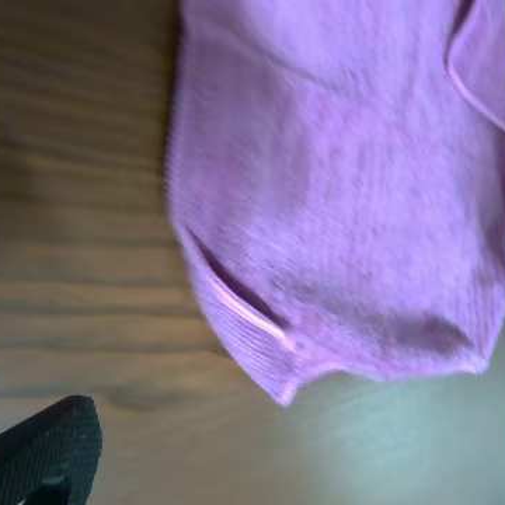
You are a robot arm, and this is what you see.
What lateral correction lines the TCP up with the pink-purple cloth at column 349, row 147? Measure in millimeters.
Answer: 26 millimeters to the right
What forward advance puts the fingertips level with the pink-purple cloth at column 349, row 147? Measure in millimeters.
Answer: 165 millimeters
